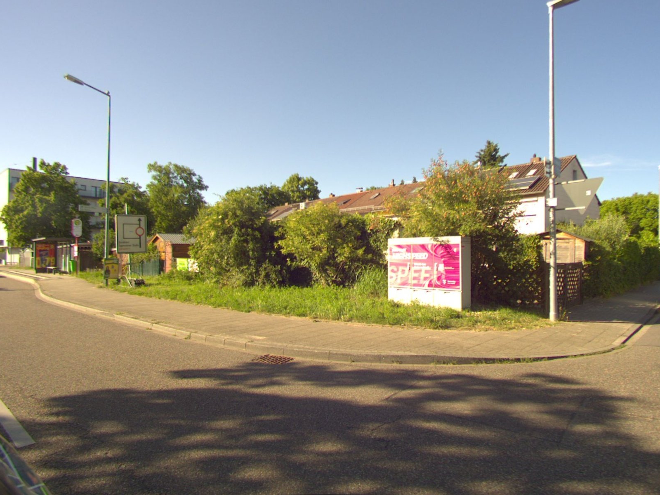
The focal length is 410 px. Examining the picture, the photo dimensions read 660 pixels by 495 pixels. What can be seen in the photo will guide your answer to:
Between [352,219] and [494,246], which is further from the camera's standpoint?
[352,219]

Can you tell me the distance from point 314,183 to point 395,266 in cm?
6357

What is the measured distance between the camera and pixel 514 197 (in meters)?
10.3

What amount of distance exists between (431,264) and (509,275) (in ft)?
6.48

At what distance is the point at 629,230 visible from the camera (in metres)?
15.0

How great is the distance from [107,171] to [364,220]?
478 inches

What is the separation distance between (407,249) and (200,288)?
28.8 ft

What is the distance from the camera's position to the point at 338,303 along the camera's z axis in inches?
393

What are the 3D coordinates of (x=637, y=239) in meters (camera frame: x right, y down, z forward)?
(13.45, -0.31, 18.04)

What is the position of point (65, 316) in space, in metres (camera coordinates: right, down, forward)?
(-6.77, 1.70, 10.52)

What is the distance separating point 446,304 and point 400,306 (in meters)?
1.09

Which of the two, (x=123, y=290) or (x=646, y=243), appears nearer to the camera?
(x=123, y=290)

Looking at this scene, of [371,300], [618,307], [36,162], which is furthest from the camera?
[36,162]

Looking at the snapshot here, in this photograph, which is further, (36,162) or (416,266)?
(36,162)

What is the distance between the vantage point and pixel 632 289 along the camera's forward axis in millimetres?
17279

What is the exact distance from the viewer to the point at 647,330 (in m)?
8.51

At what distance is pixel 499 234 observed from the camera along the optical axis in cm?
957

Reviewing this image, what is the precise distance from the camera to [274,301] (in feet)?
35.2

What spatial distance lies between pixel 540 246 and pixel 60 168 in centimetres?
5024

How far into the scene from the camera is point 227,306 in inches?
434

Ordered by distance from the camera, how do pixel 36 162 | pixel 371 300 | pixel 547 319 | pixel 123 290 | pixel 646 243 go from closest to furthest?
pixel 547 319 → pixel 371 300 → pixel 123 290 → pixel 646 243 → pixel 36 162

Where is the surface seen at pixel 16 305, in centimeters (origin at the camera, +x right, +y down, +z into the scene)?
(-993, 177, 1303)

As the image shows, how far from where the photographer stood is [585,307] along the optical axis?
1129 cm
